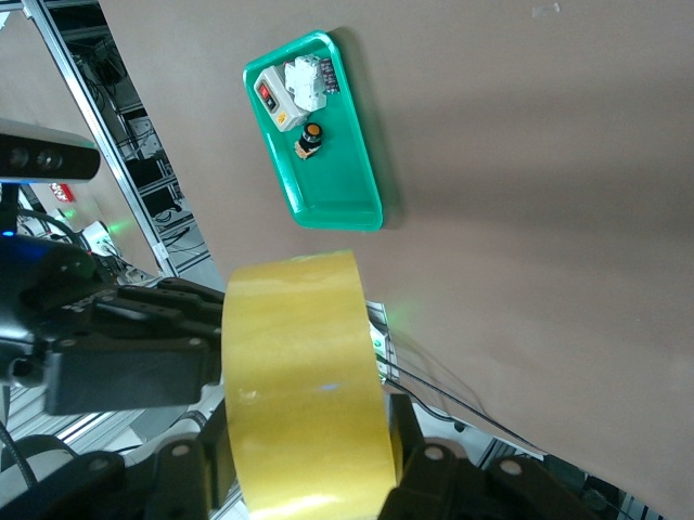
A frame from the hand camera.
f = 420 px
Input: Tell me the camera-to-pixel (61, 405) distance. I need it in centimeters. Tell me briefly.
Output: Pixel (61, 405) appears at a camera distance of 15.4 centimetres.
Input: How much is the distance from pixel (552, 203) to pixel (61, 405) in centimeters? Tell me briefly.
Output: The real-world distance between pixel (552, 203) and pixel (61, 405) is approximately 54.6 centimetres.
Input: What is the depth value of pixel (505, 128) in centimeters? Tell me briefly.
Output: Pixel (505, 128) lies at roughly 53.1 centimetres from the camera.
